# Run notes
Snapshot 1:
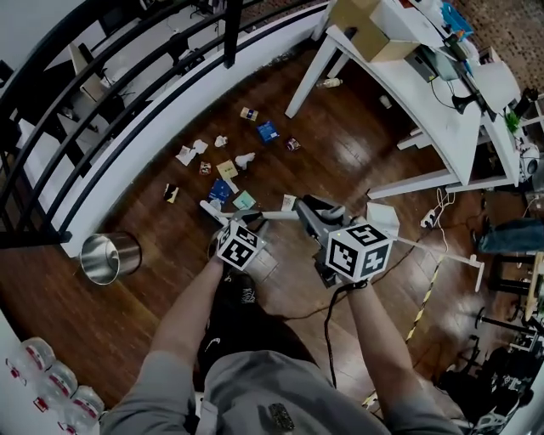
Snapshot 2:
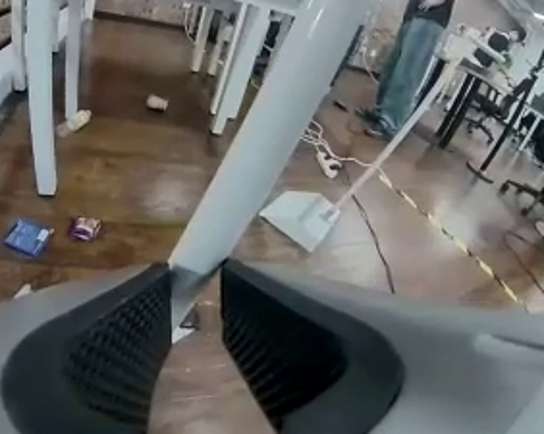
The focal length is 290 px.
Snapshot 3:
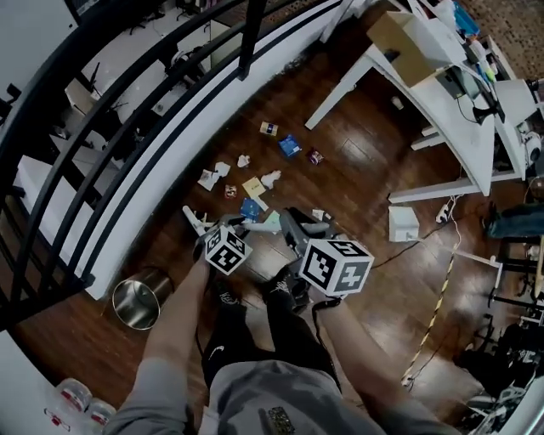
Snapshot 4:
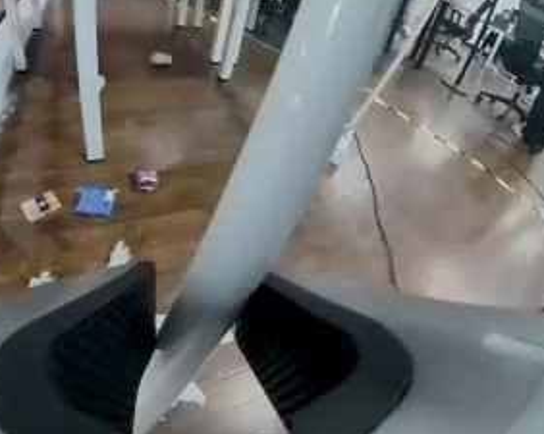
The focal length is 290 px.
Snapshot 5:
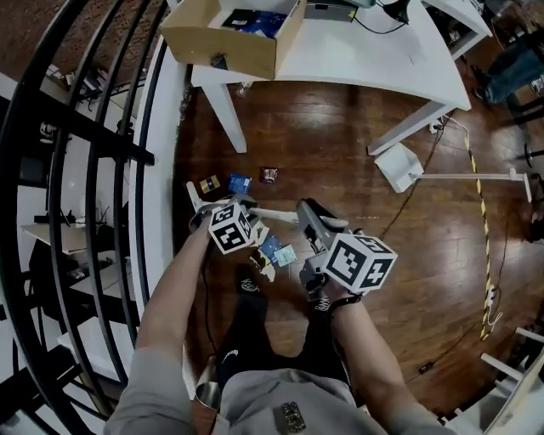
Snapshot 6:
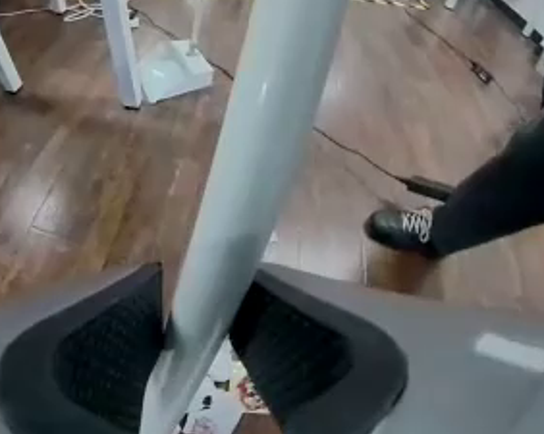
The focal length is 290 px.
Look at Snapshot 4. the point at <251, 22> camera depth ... 2.11 metres
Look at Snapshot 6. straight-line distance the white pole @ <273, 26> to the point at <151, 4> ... 1.61 metres
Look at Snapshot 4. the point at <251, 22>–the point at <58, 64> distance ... 1.68 metres
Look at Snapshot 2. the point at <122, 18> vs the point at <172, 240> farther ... the point at <122, 18>
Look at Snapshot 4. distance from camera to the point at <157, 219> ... 0.78 metres
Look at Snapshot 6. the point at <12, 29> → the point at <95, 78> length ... 0.75 metres
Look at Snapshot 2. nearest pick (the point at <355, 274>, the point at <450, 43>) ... the point at <355, 274>
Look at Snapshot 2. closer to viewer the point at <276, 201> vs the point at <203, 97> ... the point at <276, 201>
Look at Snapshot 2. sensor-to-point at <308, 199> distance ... 1.20 metres
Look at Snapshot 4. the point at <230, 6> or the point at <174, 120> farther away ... the point at <230, 6>
